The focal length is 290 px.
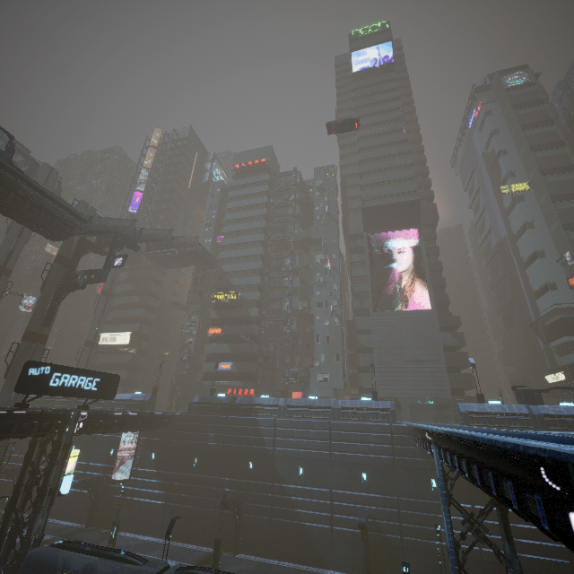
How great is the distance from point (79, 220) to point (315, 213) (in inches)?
1546

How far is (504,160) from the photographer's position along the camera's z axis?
190 feet

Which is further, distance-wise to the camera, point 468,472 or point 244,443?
point 244,443

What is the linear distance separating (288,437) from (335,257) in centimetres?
3127

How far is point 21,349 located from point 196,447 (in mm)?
20647

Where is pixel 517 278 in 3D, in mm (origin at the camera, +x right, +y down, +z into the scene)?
(44962, -1659, 55875)

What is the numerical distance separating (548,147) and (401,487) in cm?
6467

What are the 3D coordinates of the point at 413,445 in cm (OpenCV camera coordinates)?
(1195, 1501, 2722)

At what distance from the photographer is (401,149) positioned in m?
51.8

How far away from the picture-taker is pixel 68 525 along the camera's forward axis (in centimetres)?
3241

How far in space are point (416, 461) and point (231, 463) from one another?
18780 mm

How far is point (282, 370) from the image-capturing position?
151 feet

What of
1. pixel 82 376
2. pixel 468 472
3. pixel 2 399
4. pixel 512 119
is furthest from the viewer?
pixel 512 119

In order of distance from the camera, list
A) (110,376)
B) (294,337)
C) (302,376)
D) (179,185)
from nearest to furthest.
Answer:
(110,376), (302,376), (294,337), (179,185)

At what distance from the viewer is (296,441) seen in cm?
3003

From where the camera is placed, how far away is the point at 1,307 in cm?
7244

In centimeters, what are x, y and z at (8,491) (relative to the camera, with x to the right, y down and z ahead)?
(-3599, 2637, 3709)

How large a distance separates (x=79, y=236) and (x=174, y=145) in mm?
54403

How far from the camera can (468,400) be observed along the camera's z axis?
39.1 metres

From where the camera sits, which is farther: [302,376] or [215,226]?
[215,226]

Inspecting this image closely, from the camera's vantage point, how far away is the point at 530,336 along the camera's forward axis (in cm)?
5309

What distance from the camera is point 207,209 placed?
63.7 meters

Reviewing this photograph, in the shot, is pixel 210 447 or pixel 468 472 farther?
pixel 210 447
